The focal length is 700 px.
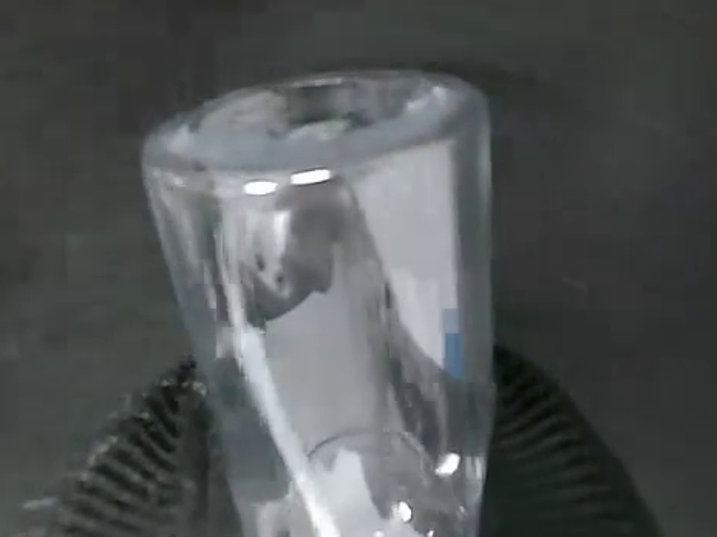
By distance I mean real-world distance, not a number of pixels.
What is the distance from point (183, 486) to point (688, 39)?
101mm

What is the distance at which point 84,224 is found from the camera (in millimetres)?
120

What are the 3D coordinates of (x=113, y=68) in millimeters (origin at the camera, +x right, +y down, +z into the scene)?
(-38, -31, 109)

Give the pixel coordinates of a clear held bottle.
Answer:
[340, 332]

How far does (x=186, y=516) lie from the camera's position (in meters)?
0.093

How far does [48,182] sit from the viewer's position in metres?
0.117

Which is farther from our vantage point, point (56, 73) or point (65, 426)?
point (65, 426)

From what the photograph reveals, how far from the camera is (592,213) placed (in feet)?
0.403

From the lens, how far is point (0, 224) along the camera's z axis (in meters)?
0.120

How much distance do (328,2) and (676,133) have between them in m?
0.060

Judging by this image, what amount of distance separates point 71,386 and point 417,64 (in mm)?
88

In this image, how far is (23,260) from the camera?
0.403 feet

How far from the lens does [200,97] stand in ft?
0.367

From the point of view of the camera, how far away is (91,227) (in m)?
0.120

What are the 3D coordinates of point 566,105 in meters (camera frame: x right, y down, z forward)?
(0.033, -0.026, 0.115)
